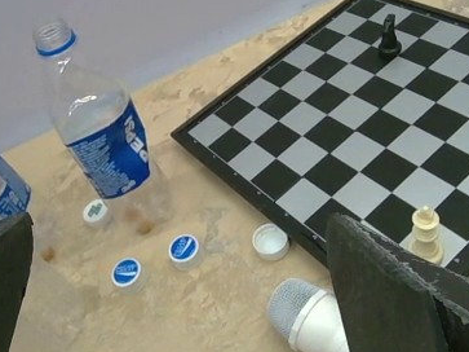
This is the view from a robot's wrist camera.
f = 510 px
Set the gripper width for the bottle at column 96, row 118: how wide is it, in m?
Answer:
0.07 m
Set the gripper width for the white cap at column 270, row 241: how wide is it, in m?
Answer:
0.03 m
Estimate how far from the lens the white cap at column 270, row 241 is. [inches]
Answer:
17 in
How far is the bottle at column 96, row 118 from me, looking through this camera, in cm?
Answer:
41 cm
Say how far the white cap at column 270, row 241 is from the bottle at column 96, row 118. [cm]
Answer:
18 cm
